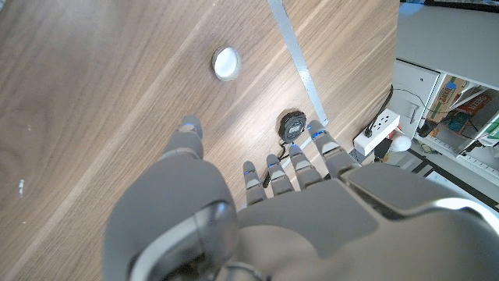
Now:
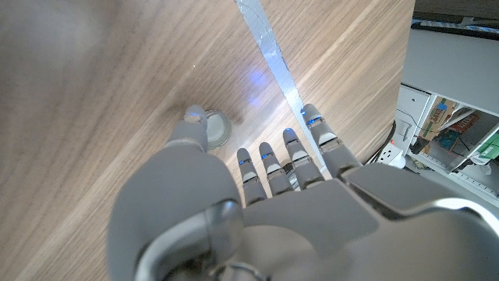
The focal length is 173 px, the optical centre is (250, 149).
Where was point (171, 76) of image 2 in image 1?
[197, 11]
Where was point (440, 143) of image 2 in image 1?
[450, 126]
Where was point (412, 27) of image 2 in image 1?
[426, 4]
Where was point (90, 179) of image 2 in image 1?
[138, 93]
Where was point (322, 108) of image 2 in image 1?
[319, 59]
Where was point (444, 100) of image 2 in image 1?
[453, 78]
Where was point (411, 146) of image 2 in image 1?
[418, 129]
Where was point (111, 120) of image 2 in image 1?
[155, 44]
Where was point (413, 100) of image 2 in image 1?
[421, 79]
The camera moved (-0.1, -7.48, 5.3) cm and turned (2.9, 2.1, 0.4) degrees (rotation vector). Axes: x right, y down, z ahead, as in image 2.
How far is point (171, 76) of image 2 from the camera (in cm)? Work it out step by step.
Match in image 1: (197, 11)
Lens distortion: small, but non-square pixels can throw off triangulation
Estimated depth ≈ 14.3 cm
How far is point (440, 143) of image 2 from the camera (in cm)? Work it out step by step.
Match in image 1: (450, 126)
Lens distortion: small
Corrected for the turn = (450, 126) rotated by (-2.9, -2.1, -0.4) degrees = (435, 134)
Disparity in y = 134 - 143 = -9 px, too small to triangulate
Estimated depth ≈ 162.3 cm
